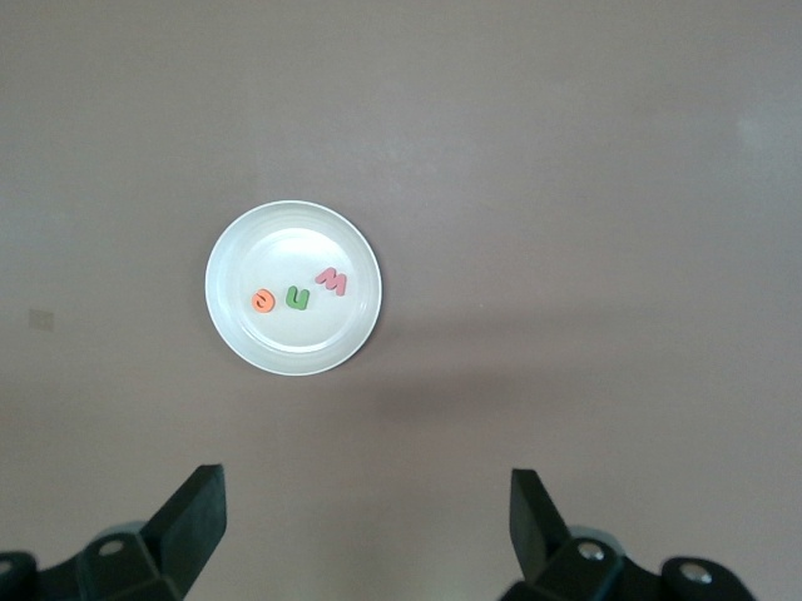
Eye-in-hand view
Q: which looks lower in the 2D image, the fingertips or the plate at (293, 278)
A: the fingertips
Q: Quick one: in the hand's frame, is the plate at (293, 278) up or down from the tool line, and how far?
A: up 4 centimeters
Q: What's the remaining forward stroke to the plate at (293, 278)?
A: 40 centimeters
